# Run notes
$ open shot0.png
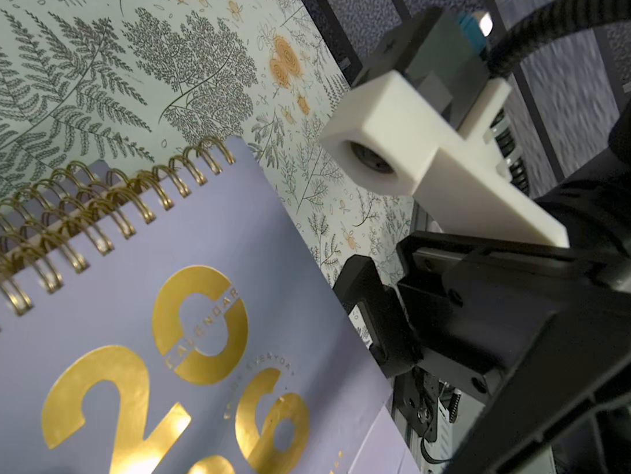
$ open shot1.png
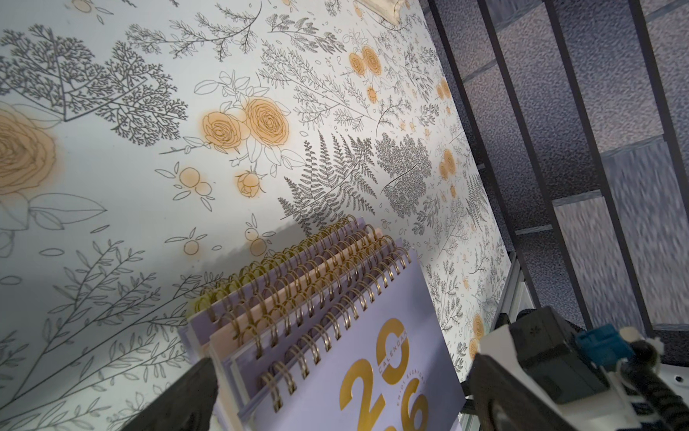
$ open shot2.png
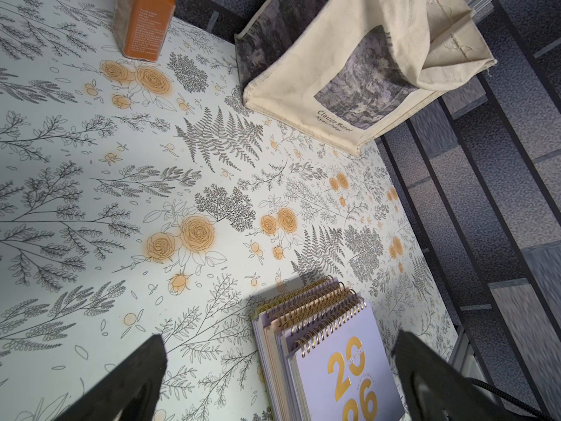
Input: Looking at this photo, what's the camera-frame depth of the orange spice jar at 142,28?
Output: 26.1 cm
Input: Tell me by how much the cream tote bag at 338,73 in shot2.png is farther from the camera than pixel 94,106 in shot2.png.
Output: 13.2 cm
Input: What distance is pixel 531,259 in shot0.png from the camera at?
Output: 14.1 cm
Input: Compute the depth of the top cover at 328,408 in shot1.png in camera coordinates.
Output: 12.6 cm
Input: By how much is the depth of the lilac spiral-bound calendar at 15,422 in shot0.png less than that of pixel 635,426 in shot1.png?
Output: 5.0 cm
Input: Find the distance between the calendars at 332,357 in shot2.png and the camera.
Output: 24.8 cm
